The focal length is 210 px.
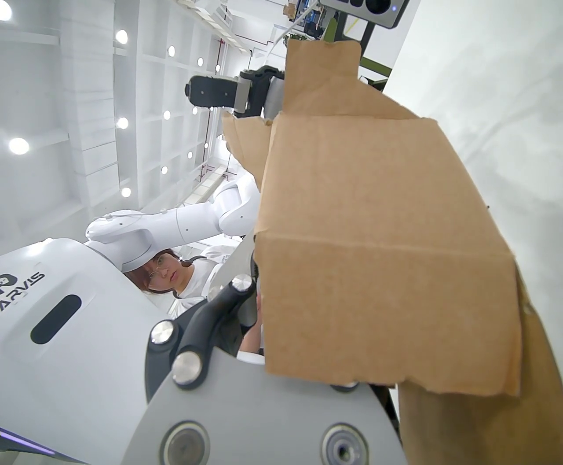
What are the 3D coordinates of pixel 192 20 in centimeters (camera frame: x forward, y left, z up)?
(458.2, 195.9, 486.1)

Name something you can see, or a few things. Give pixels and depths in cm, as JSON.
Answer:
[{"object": "carton", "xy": [373, 242], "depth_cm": 5.3}]

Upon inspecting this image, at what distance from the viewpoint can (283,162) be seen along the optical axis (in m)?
0.07

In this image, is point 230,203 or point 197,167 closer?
point 230,203

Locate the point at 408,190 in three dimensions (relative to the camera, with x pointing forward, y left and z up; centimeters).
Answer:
(6.3, -4.2, 1.1)

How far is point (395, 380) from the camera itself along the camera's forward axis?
1.90 inches

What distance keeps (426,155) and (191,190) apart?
7.17m

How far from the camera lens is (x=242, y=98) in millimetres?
169

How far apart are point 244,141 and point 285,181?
77mm

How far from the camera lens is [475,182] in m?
0.22

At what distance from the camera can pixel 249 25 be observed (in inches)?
204.17

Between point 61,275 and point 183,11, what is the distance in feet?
21.09

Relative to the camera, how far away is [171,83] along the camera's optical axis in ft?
15.59

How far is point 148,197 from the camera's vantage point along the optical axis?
523.1 centimetres

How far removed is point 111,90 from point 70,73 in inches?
27.78

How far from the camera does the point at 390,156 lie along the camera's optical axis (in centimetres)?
7.3

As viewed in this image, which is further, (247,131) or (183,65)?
(183,65)

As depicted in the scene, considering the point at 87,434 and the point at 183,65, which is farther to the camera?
the point at 183,65
